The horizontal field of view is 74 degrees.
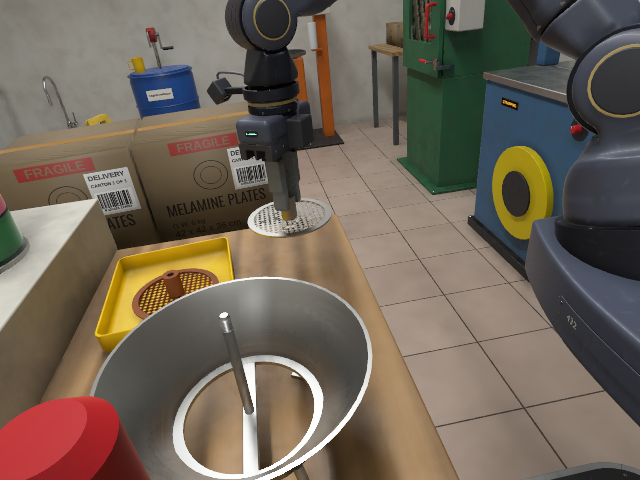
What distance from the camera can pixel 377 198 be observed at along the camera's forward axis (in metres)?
2.758

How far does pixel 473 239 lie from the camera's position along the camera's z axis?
220.6 centimetres

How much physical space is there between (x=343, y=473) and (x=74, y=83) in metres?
4.471

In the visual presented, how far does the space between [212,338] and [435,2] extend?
8.021ft

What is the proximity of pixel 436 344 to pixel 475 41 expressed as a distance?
1742 millimetres

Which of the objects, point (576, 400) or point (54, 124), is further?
point (54, 124)

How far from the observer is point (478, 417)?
1.307 meters

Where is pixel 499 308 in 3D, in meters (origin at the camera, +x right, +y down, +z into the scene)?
(0.735, 0.281, 1.726)

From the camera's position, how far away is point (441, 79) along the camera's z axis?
8.009 ft

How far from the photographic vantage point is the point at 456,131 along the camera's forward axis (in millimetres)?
2595

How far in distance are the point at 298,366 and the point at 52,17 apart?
440.5 cm

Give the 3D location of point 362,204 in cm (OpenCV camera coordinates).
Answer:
(27.2, -22.8, 270.2)

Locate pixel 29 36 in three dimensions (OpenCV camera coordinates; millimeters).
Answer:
(-2499, -1751, 3626)

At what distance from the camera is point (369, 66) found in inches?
165.38

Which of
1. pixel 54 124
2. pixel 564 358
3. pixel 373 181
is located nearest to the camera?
pixel 564 358

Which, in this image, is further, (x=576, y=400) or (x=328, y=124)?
(x=328, y=124)

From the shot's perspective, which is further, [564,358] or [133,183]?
[564,358]

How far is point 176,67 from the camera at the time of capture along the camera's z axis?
3.564 m

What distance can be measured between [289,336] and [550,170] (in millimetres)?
1567

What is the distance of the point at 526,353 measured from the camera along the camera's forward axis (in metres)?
1.507

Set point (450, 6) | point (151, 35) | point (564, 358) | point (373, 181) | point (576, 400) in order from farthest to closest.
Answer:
point (151, 35)
point (373, 181)
point (450, 6)
point (564, 358)
point (576, 400)

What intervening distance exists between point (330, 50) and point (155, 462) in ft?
14.045

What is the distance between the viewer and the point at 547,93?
5.071ft
